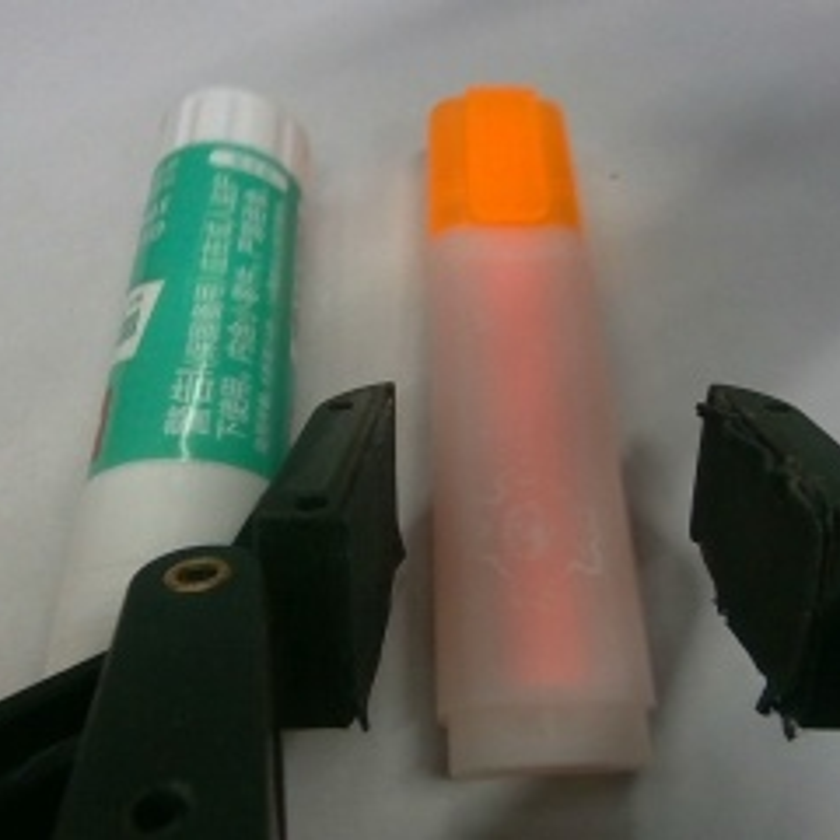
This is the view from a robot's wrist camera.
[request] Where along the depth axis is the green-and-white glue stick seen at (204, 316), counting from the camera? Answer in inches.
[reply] 4.0
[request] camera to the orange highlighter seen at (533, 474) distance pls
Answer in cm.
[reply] 10.0
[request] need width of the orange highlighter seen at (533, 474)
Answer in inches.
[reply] 1.0
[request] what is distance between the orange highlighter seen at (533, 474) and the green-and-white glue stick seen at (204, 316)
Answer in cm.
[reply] 4.8
